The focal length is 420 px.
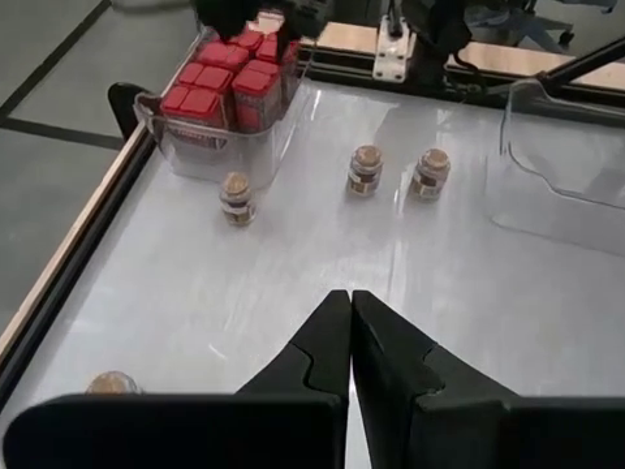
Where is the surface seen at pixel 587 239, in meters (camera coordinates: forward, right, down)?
(0.519, 0.343, 0.006)

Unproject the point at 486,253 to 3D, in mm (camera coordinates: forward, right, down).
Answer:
(504, 209, 23)

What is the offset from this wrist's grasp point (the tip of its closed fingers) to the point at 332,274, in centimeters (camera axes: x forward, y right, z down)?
(37.5, 1.3, 2.6)

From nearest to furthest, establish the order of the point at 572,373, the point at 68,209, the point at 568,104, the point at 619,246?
the point at 572,373 < the point at 619,246 < the point at 568,104 < the point at 68,209

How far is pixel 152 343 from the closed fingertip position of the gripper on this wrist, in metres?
0.379

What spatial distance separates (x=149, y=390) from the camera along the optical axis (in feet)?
1.335

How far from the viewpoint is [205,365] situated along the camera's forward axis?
0.421 metres

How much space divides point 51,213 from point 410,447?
1814 millimetres

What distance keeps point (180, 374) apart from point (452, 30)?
1.804ft

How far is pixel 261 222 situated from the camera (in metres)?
0.524

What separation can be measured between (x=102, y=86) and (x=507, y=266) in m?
2.082

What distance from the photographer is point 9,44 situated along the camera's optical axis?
2179 millimetres

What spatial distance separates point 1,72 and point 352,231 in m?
2.322

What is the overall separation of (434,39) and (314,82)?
0.196m

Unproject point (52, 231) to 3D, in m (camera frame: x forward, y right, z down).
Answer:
(1.528, -0.947, -0.012)

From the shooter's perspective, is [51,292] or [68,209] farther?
[68,209]

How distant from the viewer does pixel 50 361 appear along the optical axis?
16.47 inches

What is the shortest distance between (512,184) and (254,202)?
34.6 centimetres

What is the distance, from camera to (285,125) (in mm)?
625

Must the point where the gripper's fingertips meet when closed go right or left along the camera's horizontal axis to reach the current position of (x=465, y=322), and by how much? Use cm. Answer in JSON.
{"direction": "right", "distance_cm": 15.5}

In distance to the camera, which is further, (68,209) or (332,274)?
(68,209)

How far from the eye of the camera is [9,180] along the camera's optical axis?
166.0 centimetres

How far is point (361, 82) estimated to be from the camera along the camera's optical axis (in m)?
0.677

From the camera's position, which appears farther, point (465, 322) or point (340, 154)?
point (340, 154)

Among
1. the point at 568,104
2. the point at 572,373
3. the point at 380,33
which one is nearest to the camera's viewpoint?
the point at 572,373

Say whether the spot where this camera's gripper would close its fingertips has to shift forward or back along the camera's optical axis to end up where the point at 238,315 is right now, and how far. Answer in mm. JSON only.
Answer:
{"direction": "forward", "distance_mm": 343}

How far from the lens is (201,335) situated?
0.439 m
